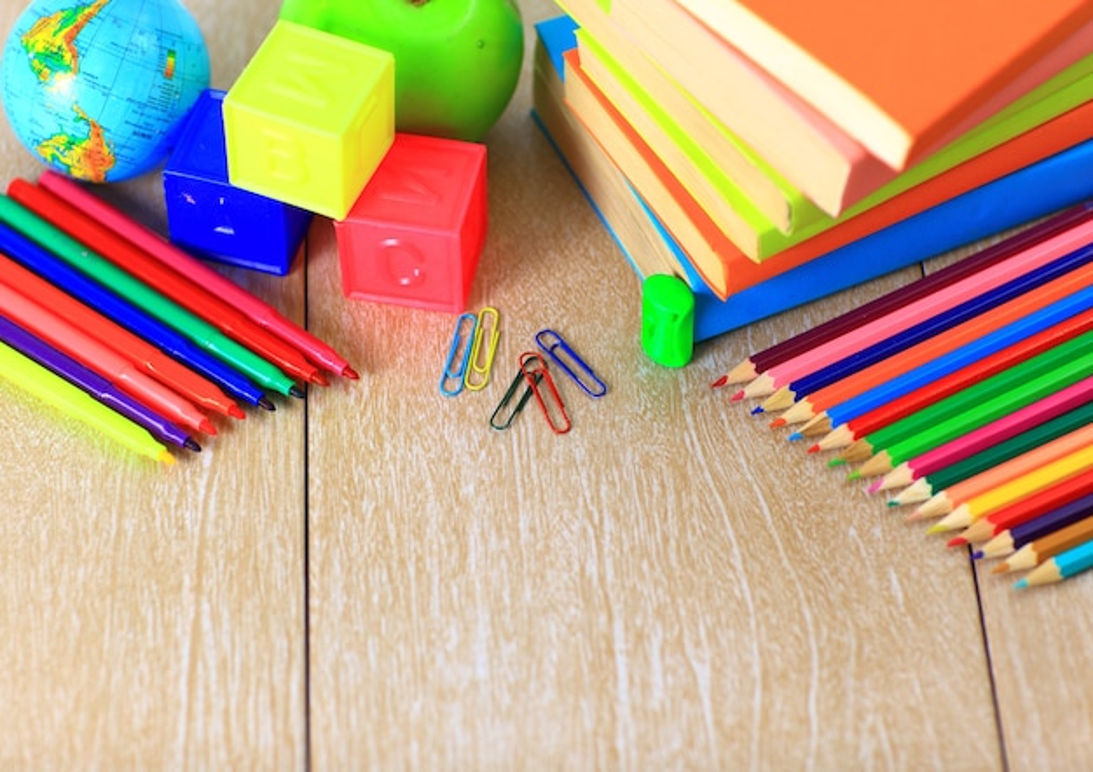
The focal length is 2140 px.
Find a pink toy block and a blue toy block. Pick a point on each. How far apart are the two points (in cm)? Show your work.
Pink toy block: at (418, 226), depth ≈ 68.1 cm
Blue toy block: at (226, 203), depth ≈ 69.8 cm
Difference in the image plane ≈ 6.4 cm
Depth difference = 69.8 - 68.1 = 1.7 cm
Straight-line distance = √(difference in the image plane² + depth difference²) = √(6.4² + 1.7²) = 6.6 cm
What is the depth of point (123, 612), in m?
0.637
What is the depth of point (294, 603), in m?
0.640
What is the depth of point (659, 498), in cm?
66.5
